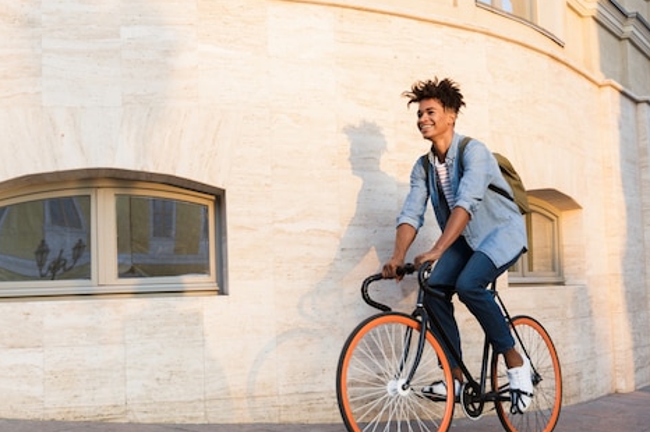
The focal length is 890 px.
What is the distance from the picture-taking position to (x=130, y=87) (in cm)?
619

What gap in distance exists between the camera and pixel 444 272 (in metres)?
5.31

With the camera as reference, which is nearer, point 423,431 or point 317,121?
point 423,431

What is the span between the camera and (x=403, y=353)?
4.73 metres

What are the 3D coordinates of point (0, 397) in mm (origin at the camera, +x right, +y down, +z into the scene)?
(-2104, 1181, 5730)

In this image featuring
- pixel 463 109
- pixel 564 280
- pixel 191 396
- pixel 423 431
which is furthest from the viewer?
pixel 564 280

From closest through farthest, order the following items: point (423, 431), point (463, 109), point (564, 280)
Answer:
1. point (423, 431)
2. point (463, 109)
3. point (564, 280)

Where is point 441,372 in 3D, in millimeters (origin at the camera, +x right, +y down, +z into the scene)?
(652, 878, 4949)

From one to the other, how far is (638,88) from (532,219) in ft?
10.6

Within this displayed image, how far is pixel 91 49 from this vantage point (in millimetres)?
6157

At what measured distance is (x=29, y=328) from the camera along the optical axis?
19.0ft

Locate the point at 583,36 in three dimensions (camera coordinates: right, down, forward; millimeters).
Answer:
(2888, -2000, 9924)

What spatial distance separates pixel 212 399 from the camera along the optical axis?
19.8ft

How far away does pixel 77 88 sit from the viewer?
611 centimetres

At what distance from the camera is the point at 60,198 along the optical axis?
625 cm

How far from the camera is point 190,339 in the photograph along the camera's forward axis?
6.05 m

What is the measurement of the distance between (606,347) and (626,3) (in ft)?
14.9

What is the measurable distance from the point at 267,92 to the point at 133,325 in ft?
6.36

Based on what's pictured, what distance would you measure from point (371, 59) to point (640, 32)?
5.71m

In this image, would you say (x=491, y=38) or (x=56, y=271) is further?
(x=491, y=38)

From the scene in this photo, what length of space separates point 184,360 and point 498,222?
2321mm

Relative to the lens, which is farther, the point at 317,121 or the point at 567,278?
the point at 567,278

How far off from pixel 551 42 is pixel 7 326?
5.83 metres
